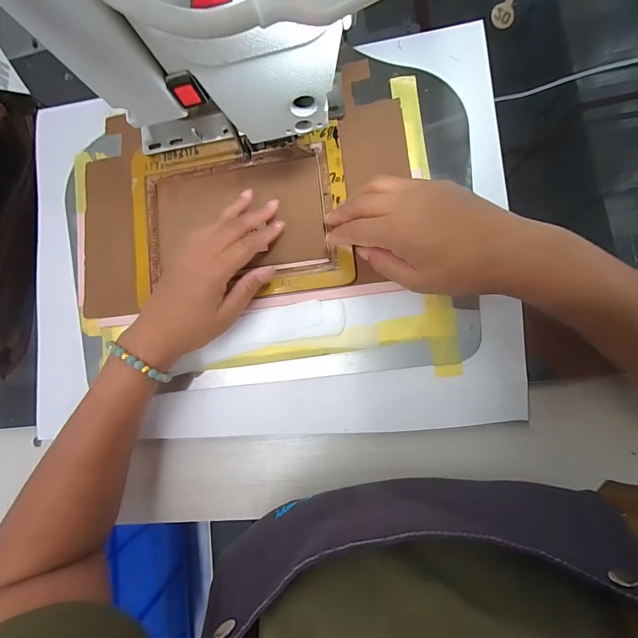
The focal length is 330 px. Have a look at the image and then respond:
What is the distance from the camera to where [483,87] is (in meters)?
0.316

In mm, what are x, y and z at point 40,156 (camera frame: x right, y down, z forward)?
(-335, -195, 393)

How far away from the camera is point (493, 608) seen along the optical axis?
0.549 feet

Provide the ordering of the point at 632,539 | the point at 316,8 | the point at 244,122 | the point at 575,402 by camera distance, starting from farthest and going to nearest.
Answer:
1. the point at 575,402
2. the point at 244,122
3. the point at 632,539
4. the point at 316,8

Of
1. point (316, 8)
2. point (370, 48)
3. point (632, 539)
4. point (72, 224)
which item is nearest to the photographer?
point (316, 8)

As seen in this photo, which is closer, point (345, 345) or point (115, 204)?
point (345, 345)

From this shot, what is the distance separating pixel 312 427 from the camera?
0.321 meters

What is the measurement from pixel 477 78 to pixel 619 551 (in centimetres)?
38.3

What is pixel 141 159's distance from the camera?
1.170ft

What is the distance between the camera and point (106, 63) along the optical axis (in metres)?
0.185

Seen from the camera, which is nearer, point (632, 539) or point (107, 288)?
point (632, 539)

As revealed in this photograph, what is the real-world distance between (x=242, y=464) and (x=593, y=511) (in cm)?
28.3

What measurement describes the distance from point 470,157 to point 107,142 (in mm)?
394

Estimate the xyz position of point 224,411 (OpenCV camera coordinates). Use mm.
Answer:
(-95, 93, 330)

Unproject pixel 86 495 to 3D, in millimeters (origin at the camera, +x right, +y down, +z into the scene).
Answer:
(-193, 147, 272)

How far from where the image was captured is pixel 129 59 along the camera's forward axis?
0.184 m

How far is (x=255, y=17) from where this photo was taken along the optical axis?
12.8cm

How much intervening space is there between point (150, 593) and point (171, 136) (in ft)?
2.047

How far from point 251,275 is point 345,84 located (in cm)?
22.6

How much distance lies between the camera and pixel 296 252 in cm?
32.5

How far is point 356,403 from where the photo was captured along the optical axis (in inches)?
12.24

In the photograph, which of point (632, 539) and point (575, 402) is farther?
point (575, 402)

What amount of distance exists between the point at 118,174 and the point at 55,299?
0.551 feet
